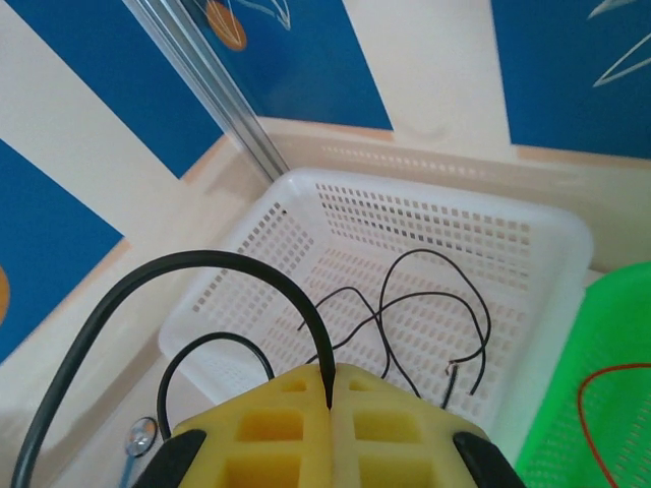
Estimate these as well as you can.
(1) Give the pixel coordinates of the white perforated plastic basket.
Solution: [458, 198]
